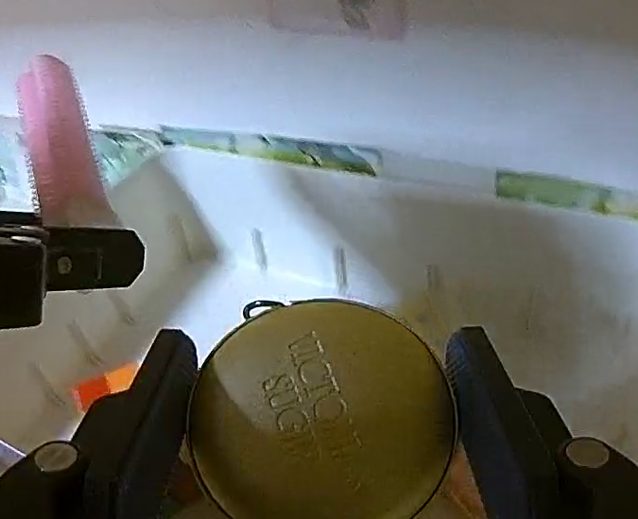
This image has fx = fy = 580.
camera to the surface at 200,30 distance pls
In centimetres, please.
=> The surface at 200,30 sits about 30.2 cm away.
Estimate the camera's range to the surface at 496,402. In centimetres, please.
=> Roughly 9.2 cm.
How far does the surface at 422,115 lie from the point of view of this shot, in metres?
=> The depth is 0.277 m.
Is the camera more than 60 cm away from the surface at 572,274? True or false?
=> False.
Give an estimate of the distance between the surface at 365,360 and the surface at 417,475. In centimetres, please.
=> It comes to 2.4 cm.
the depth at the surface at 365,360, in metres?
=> The surface at 365,360 sits about 0.107 m away.
